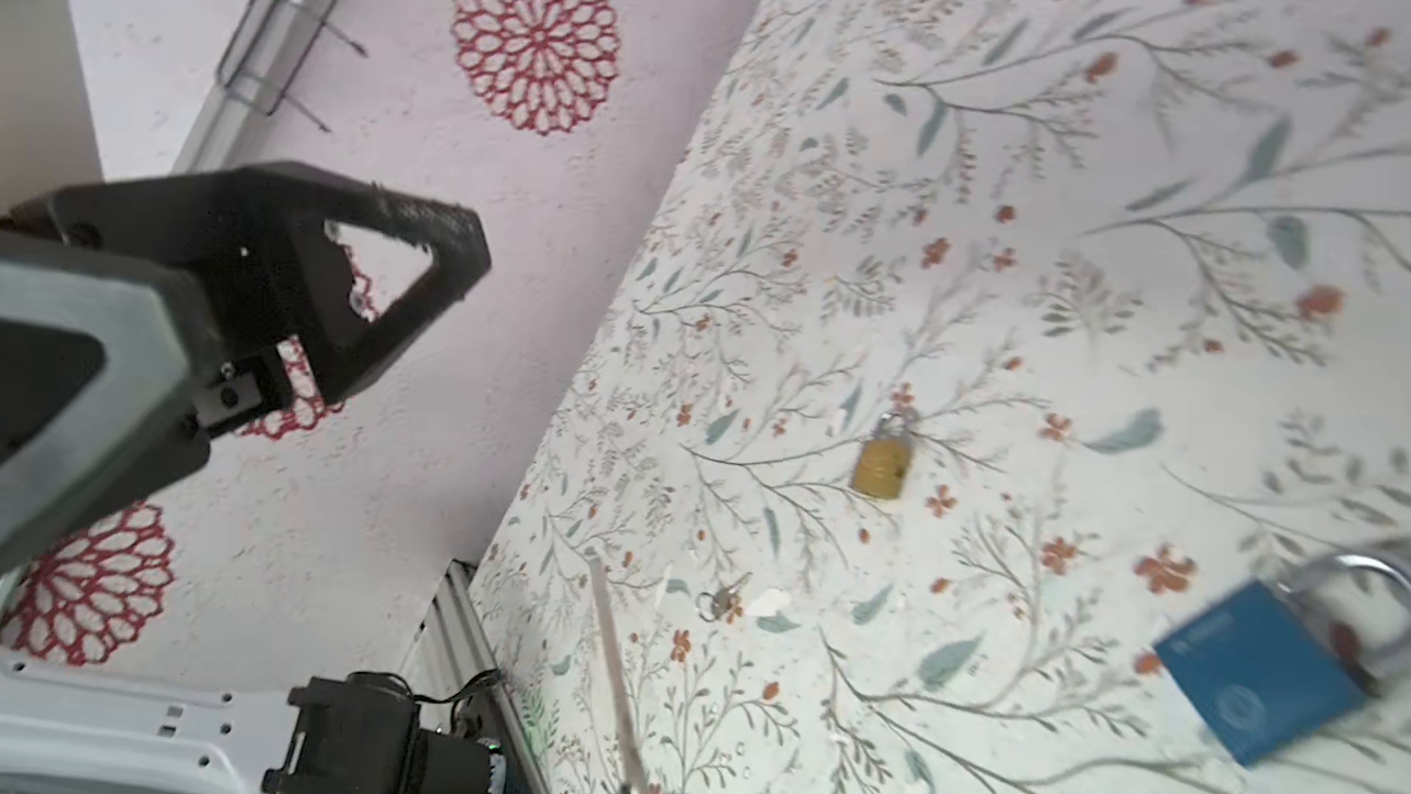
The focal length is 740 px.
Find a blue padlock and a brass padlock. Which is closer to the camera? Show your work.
Blue padlock: pixel (1265, 680), depth ≈ 20.1 cm
Brass padlock: pixel (883, 460), depth ≈ 34.9 cm
Comparison: 20.1 < 34.9
Closer: blue padlock
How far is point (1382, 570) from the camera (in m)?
0.200
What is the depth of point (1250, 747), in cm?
19.9
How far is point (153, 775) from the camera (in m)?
0.413
